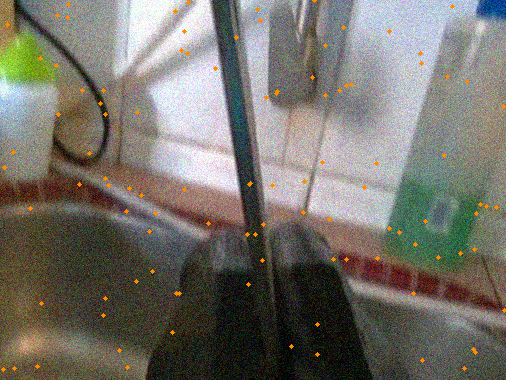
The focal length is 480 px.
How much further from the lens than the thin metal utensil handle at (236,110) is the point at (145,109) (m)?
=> About 0.393 meters
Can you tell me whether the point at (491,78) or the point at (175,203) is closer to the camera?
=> The point at (491,78)
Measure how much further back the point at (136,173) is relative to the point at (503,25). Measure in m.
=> About 0.129 meters
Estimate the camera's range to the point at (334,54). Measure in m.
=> About 0.394 meters
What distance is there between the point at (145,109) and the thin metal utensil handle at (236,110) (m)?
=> About 0.411 meters
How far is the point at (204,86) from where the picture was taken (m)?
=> About 0.431 meters
